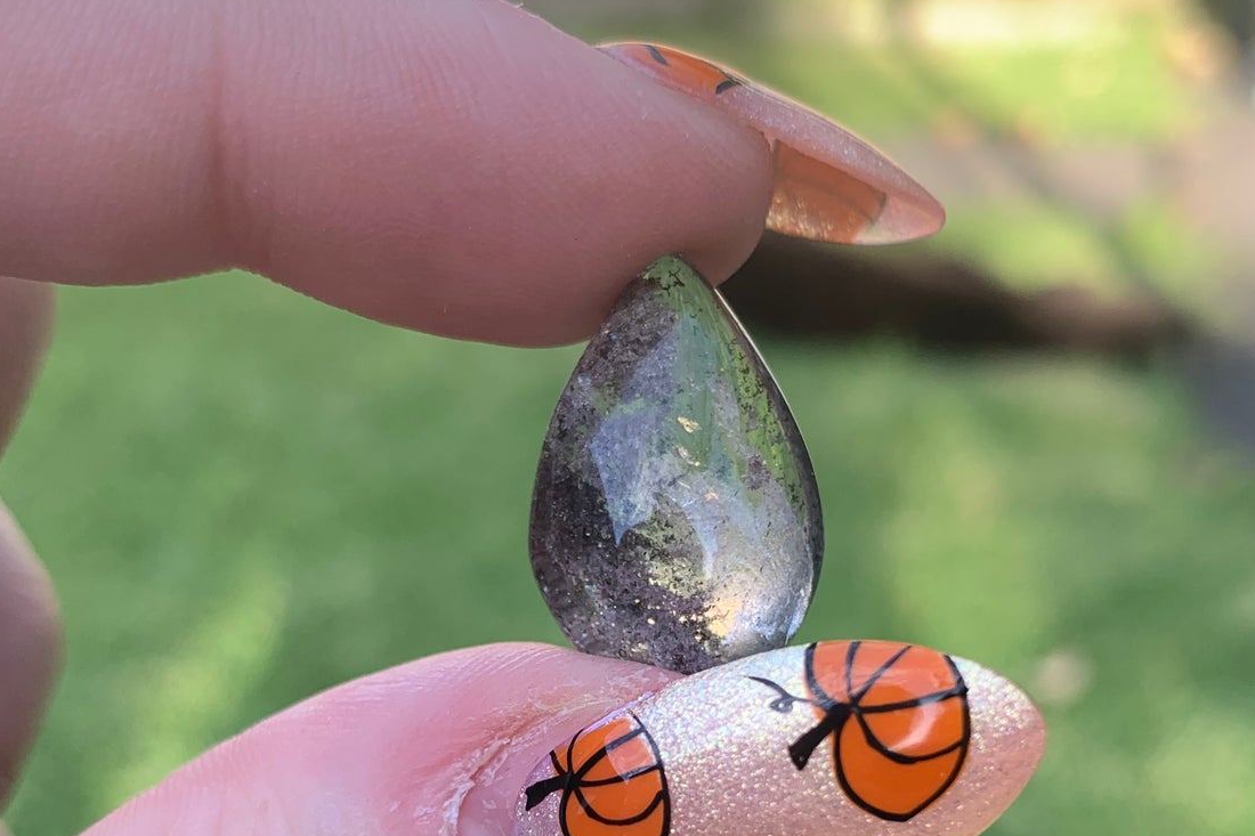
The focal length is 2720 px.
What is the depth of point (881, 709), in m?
0.116
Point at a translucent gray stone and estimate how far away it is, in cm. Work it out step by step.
Pixel: (673, 486)
Opposite edges: (661, 258), (682, 666)
Size in pixels = sqrt((682 - 661)**2 + (666 - 258)**2) = 409 px
True size ~ 1.9 cm
Depth = focal length * true size / size in pixels = 2720 * 1.9 / 409 = 12.6 cm
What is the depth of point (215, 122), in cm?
13.0
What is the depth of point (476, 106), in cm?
13.1
